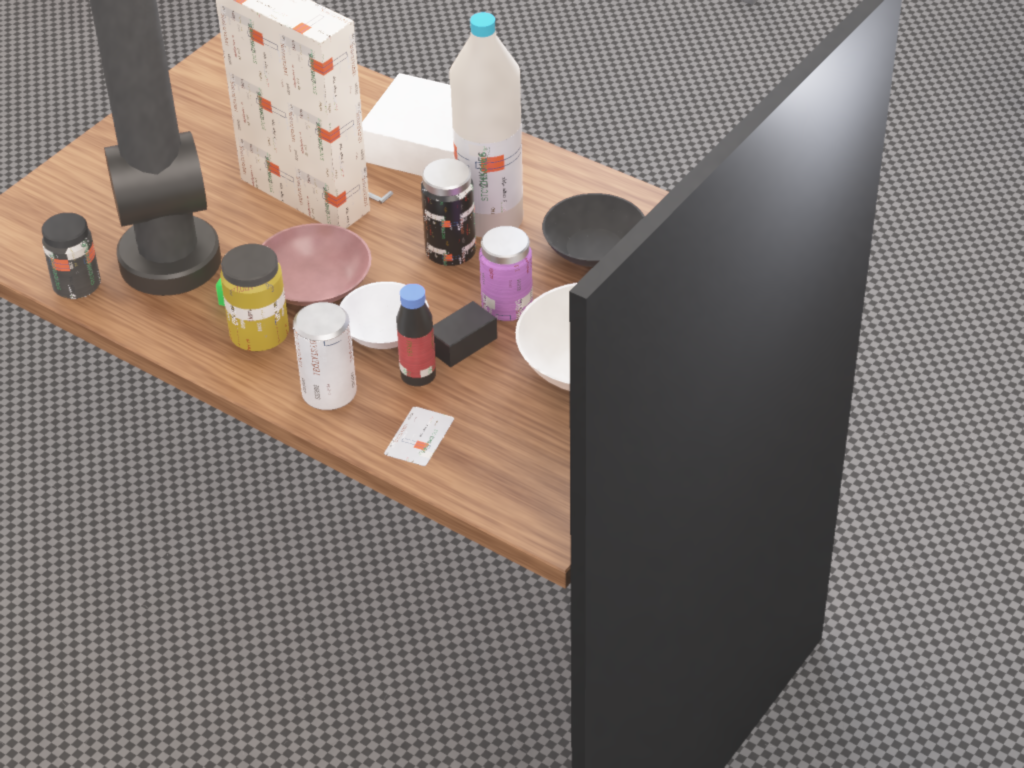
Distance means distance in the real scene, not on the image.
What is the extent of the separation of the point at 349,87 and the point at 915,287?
1.491 metres

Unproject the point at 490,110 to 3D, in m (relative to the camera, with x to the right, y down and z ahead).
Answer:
(-0.027, -0.339, 2.629)

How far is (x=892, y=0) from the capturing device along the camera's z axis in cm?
240.7

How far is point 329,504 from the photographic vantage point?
3.460 m

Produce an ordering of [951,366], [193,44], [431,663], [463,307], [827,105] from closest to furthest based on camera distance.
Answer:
1. [827,105]
2. [463,307]
3. [431,663]
4. [951,366]
5. [193,44]

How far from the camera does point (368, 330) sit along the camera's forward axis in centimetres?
264.3

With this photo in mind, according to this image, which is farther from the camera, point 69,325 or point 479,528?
point 69,325

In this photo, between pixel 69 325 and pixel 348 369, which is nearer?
pixel 348 369

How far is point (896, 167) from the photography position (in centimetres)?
405.8

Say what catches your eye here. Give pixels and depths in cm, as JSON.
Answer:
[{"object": "card", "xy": [419, 436], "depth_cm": 251.2}, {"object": "bowl", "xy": [588, 226], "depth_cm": 277.5}]

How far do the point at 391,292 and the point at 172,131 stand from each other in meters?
0.335

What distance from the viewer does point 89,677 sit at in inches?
126.56

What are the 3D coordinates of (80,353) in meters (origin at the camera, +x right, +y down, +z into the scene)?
(-0.760, -0.054, 3.733)

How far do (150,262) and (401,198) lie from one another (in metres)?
0.354

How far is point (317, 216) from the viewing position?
2.798 metres

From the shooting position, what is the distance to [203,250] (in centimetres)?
271.3

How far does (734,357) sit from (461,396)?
13.51 inches

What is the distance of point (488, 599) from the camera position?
330.8 cm
